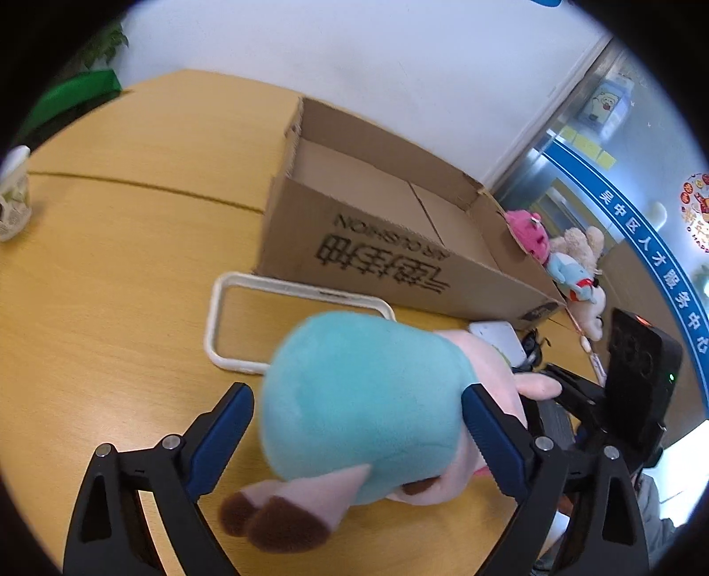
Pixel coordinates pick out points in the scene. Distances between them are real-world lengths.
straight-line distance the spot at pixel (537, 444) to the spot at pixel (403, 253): 0.155 meters
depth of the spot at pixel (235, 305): 0.177 meters
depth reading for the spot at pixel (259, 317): 0.182 meters
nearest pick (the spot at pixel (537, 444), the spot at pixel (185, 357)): The spot at pixel (537, 444)
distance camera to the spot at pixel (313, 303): 0.212 meters
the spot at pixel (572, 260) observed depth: 0.580 meters
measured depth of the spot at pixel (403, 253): 0.194 meters
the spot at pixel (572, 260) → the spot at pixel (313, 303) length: 0.756 meters
